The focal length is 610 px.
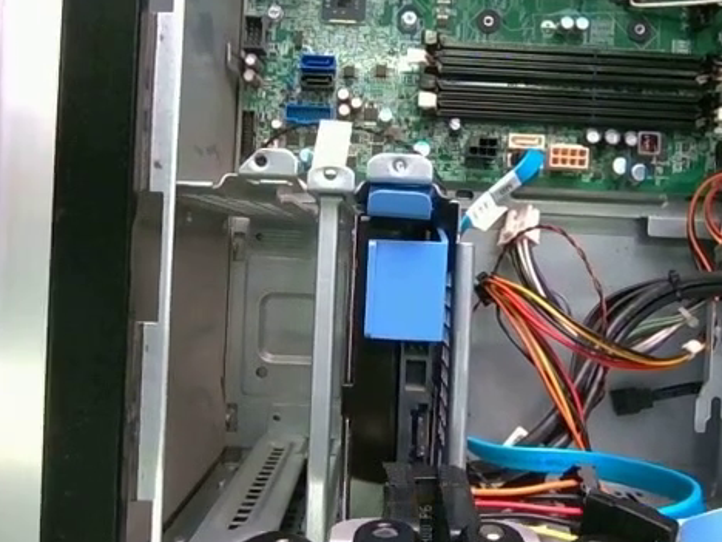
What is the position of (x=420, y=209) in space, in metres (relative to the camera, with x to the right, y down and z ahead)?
(0.015, -0.016, 0.155)

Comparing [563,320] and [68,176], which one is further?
[563,320]

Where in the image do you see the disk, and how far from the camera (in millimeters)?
[403, 340], 164 millimeters

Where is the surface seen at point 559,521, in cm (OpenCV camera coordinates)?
(5.3, 6.7, 16.2)

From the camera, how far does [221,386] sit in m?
0.303

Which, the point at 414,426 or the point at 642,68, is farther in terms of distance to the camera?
the point at 642,68

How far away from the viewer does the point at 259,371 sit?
0.320 meters

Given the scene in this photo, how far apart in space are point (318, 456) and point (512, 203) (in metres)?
0.185

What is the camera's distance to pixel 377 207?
155 millimetres

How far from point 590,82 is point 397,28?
98 mm

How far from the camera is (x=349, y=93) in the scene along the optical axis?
0.972ft

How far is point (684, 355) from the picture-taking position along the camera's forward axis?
0.822ft

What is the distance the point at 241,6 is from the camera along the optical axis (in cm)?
29.7

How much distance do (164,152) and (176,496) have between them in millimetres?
135

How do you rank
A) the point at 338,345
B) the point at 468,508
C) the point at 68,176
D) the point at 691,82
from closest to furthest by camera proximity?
the point at 468,508 → the point at 68,176 → the point at 338,345 → the point at 691,82

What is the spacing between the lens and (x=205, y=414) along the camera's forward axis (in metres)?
0.274

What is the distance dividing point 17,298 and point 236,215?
0.131 m

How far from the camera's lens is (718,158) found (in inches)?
11.54
